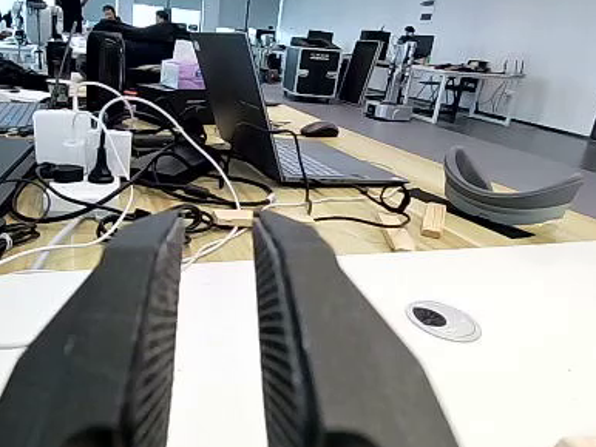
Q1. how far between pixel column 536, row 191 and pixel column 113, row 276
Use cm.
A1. 71.0 centimeters.

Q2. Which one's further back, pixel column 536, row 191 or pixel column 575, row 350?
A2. Pixel column 536, row 191.

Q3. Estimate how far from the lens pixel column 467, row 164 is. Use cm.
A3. 80.1 centimeters.

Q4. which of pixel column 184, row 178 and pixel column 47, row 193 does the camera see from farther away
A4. Pixel column 184, row 178.

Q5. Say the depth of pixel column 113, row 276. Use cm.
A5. 6.8 centimeters.

